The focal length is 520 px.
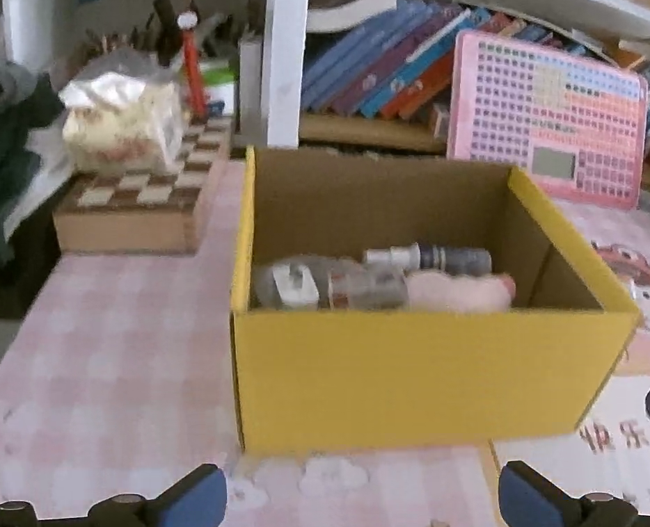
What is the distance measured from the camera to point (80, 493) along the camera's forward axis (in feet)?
0.895

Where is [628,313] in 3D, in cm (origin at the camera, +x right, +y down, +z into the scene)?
(17.8, 2.4, 26.9)

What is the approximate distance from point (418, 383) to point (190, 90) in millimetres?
531

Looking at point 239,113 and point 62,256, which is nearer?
point 62,256

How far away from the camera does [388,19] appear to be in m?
0.667

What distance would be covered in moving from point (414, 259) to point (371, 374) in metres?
0.203

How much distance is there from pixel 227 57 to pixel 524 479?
737mm

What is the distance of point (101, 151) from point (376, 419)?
0.388 meters

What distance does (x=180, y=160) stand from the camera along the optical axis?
0.556m

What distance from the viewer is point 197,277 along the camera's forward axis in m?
0.463

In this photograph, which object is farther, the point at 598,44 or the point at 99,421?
the point at 598,44

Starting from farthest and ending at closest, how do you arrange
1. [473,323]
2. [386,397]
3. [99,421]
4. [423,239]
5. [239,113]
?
[239,113] > [423,239] > [99,421] > [386,397] > [473,323]

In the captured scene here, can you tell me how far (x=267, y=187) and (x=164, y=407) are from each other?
200 millimetres

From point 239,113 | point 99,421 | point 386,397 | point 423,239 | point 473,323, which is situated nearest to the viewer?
point 473,323

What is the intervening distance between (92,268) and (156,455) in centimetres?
23.1

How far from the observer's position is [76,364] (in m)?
0.363

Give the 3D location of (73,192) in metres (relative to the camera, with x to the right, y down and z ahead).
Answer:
(-0.259, -0.080, 0.490)

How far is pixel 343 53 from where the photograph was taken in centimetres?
69.4

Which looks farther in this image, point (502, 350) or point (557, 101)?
point (557, 101)

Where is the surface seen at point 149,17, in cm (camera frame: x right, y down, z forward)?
(-30.0, -42.9, 78.3)

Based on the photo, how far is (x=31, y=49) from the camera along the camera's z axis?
0.683 meters

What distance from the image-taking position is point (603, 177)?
0.684 m

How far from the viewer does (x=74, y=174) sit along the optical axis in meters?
0.529
